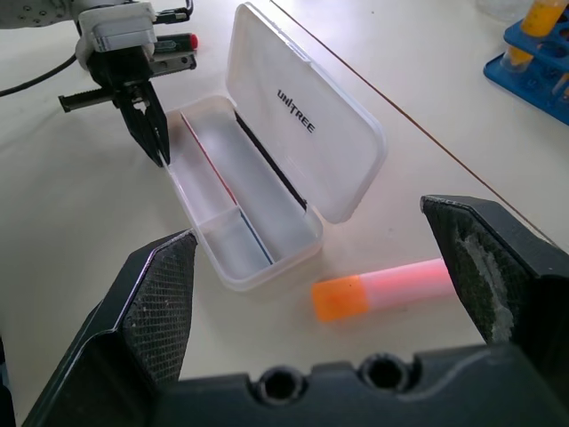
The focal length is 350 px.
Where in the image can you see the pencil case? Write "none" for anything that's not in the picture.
(268, 190)
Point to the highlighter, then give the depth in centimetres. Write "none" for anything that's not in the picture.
(382, 288), 26 centimeters
